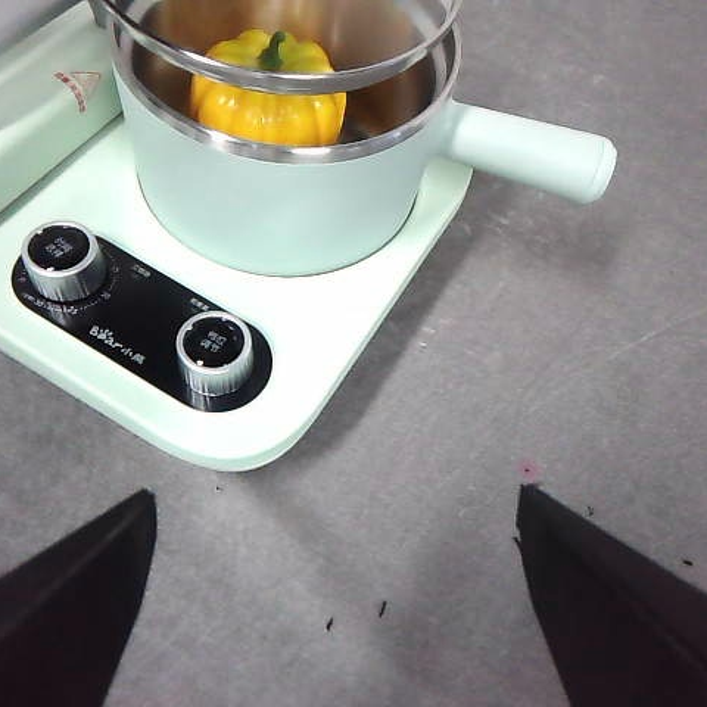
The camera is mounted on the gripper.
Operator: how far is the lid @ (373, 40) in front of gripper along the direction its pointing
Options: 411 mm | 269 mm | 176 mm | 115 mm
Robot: 269 mm
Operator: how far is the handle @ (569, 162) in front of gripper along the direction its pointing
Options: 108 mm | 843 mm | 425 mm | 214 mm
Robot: 214 mm
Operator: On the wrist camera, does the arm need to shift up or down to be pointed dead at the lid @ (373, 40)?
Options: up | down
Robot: up
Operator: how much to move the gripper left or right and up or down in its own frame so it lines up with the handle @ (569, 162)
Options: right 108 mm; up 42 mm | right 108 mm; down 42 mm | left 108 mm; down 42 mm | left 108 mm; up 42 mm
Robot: right 108 mm; up 42 mm
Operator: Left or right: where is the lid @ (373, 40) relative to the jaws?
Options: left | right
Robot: right
